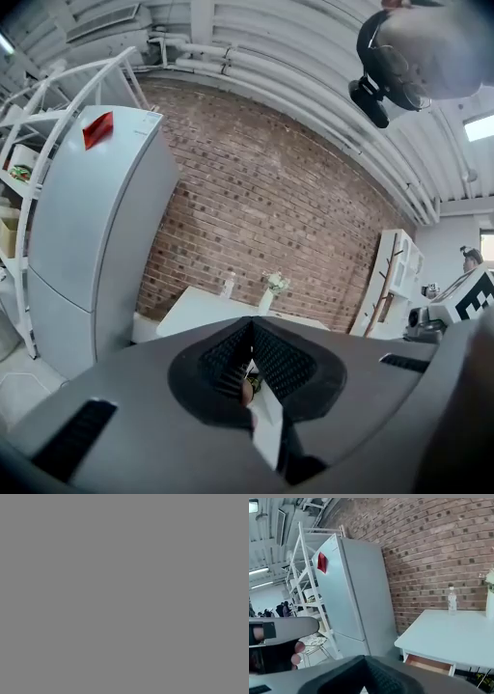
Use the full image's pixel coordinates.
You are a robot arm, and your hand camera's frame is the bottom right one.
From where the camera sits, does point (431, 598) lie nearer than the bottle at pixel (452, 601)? nope
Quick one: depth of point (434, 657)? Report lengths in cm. 47.2 centimeters
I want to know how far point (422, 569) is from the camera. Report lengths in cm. 91.0 centimeters
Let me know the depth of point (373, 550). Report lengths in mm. 965 millimeters
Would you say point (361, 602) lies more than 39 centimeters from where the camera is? yep
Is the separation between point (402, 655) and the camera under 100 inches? yep
